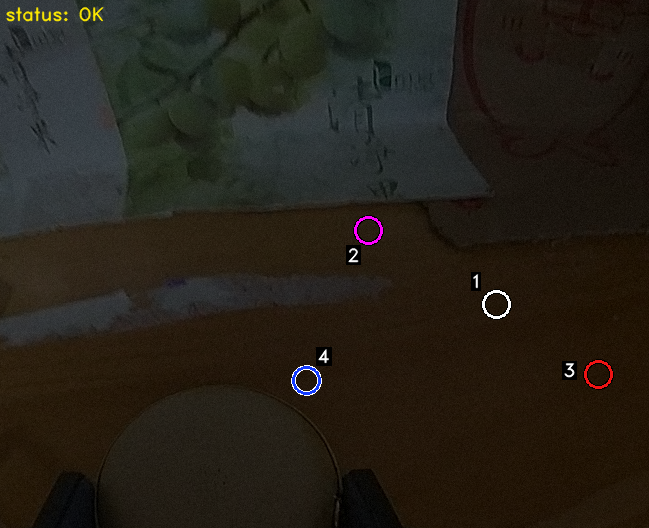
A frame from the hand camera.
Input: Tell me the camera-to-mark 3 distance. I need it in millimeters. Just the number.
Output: 177
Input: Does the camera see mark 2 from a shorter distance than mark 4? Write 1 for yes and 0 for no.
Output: 0
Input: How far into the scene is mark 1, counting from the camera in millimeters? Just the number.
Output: 198
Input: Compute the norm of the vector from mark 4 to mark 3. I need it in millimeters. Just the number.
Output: 103
